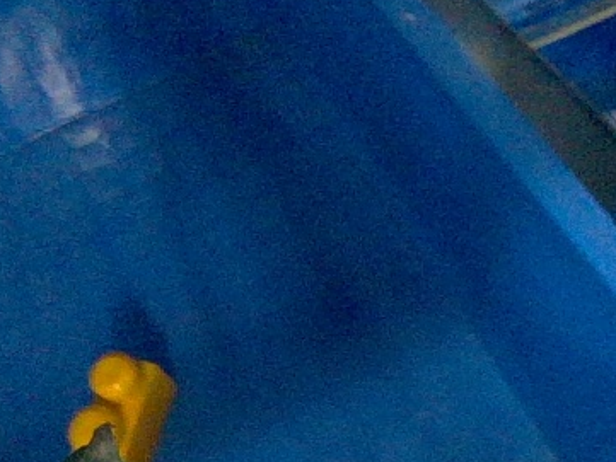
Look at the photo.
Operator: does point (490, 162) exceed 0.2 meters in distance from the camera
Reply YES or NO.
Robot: YES
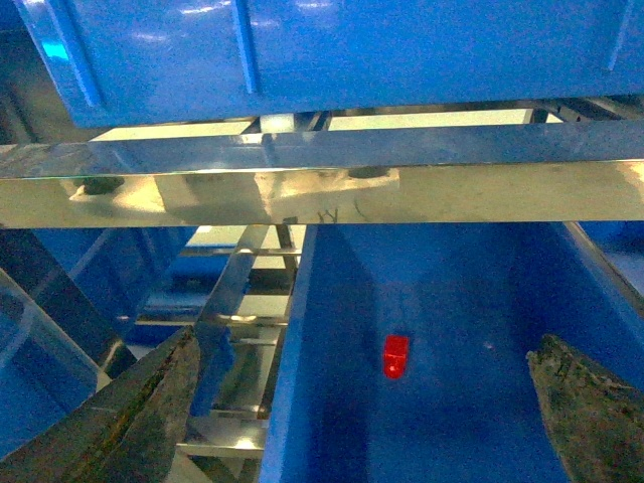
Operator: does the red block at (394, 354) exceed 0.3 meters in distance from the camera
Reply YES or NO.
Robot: YES
